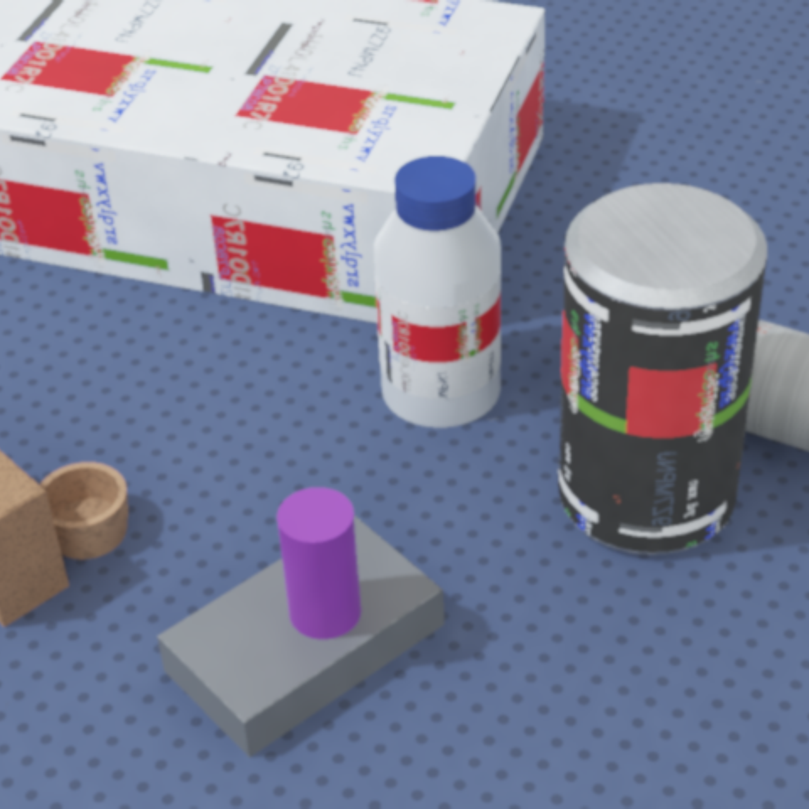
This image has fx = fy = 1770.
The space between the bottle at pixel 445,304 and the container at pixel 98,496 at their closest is 11.2 centimetres.
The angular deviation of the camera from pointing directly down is 48 deg.
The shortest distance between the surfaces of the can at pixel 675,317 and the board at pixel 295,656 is 6.4 centimetres.
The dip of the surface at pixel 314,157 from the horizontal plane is 0 deg.
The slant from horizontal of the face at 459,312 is 90 deg.
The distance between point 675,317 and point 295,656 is 16.7 centimetres.
